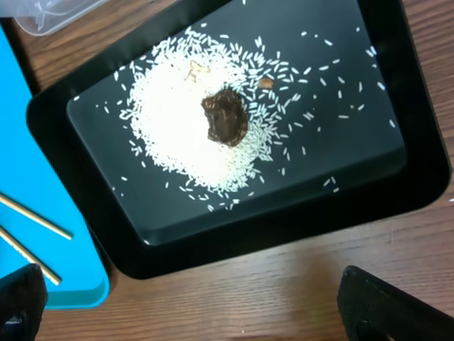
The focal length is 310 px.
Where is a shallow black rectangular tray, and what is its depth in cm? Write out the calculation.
Location: (363, 180)
Edge pixels: (55, 168), (421, 72)
Span in pixels = √((421 − 55)² + (168 − 72)²) = 378 px
Actual span ≈ 27.9 cm
Distance from the camera = focal length × actual span ÷ span in pixels = 310 × 27.9 ÷ 378 = 22.9 cm
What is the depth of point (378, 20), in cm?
19.4
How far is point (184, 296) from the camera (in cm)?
34.0
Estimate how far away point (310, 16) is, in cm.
21.0
